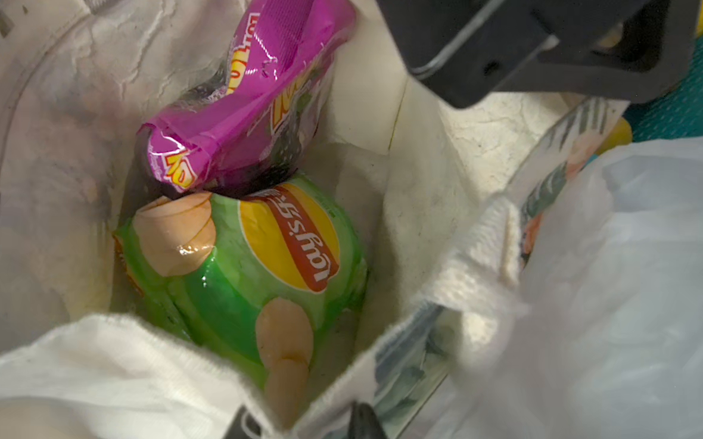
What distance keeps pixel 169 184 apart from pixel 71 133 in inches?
2.39

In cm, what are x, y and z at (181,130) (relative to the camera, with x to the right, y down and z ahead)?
(-8.7, -4.3, 19.3)

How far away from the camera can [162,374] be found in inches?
3.93

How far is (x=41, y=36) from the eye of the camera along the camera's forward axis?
0.585 ft

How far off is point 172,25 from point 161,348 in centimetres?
19.5

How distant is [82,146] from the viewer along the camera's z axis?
0.679ft

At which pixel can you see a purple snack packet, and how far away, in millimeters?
(269, 90), 207 millimeters

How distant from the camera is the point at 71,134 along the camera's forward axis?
0.658ft

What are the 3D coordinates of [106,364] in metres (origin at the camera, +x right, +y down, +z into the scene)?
(-0.066, 0.036, 0.101)

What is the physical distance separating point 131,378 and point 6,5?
0.18m

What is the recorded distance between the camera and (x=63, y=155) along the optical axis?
0.20 meters

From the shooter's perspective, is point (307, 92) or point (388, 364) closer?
point (388, 364)

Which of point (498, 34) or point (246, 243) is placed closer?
point (498, 34)

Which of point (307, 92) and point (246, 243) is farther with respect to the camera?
point (307, 92)

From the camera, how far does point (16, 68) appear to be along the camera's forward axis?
0.567ft

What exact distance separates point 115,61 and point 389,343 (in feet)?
0.71

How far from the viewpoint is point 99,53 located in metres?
0.20

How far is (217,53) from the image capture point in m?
0.24
